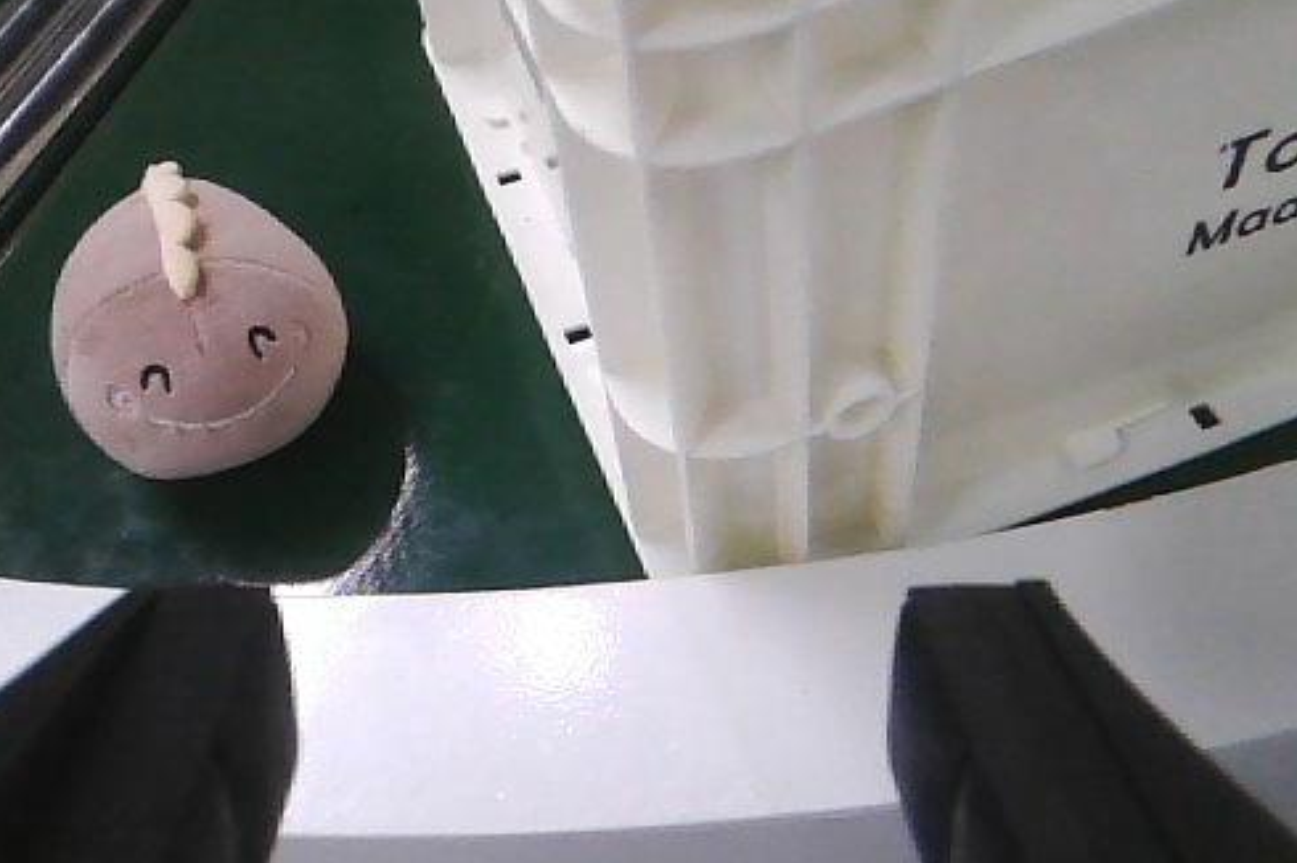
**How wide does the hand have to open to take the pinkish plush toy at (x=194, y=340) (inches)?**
About 3.3 in.

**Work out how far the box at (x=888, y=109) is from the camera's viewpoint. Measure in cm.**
Approximately 22.8 cm.

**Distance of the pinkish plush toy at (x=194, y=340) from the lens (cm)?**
Roughly 35.6 cm.

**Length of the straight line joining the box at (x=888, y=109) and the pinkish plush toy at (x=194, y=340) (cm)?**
The distance is about 20.9 cm.

